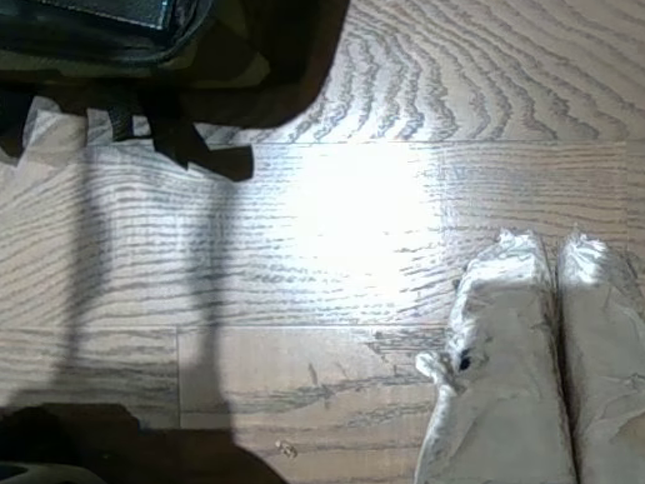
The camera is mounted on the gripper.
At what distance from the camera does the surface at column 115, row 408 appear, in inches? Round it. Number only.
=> 24
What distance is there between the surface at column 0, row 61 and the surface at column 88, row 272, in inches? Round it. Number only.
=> 7
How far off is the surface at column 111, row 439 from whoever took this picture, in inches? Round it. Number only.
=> 24
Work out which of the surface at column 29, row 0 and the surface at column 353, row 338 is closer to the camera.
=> surface at column 29, row 0
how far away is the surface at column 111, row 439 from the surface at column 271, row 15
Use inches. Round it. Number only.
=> 13
